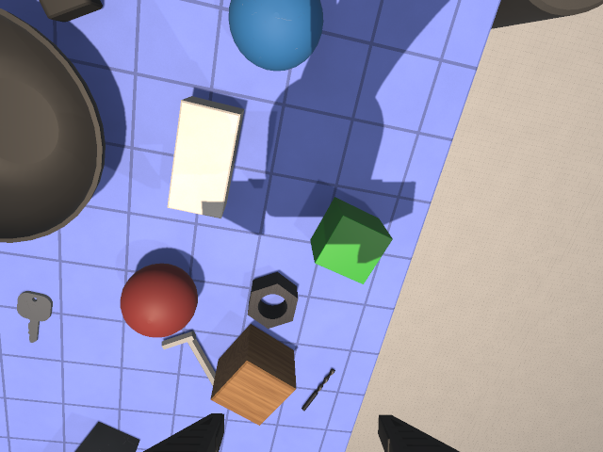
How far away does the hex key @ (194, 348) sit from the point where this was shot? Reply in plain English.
Somewhere near 35.0 cm.
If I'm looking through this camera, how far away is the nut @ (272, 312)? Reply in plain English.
Depth: 33.7 cm.
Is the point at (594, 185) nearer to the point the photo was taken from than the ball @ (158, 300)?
no
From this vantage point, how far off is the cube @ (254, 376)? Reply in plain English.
Its depth is about 31.2 cm.
